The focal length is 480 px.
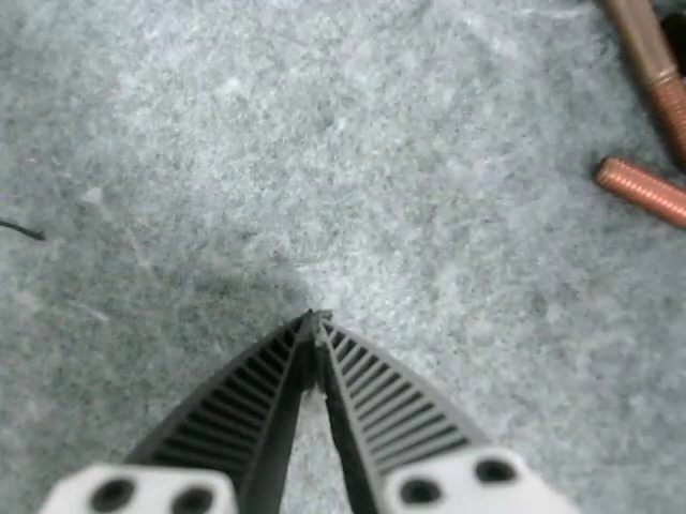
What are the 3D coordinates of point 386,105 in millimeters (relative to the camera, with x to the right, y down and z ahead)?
(13, -44, 140)

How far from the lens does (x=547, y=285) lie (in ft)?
0.446

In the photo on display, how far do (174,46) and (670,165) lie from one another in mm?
147

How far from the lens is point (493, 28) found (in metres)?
0.141

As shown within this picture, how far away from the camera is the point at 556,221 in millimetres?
137

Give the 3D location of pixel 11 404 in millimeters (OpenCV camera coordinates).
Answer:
(-94, 42, 137)

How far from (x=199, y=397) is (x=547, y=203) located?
10.5 centimetres

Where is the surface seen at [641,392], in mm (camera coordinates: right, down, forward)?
(82, 37, 133)

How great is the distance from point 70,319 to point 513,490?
0.409 ft

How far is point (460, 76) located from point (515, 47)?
0.018 m

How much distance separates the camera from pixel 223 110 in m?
0.141

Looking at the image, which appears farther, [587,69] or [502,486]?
[587,69]

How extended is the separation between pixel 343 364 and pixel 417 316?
3.9 centimetres

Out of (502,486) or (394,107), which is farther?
(394,107)

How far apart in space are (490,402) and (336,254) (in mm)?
59

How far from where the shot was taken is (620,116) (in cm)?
13.8

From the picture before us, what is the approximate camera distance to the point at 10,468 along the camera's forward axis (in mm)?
136

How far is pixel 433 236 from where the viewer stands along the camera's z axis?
0.451ft

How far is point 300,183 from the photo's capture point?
13.9 cm

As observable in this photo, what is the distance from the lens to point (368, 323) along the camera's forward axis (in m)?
0.136
